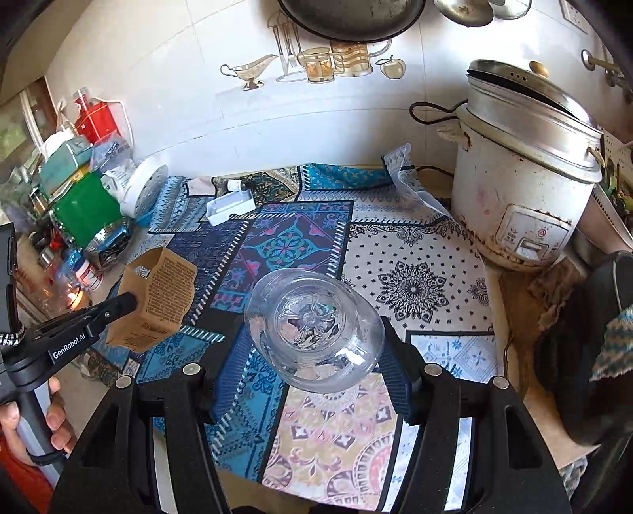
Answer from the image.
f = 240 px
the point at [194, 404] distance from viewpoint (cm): 5.8
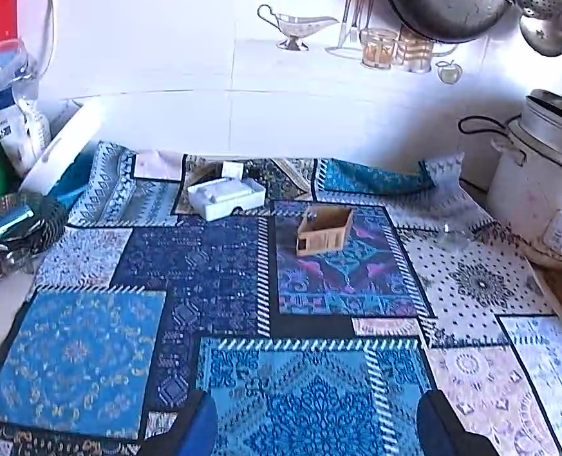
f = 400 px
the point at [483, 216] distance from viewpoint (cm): 60.9
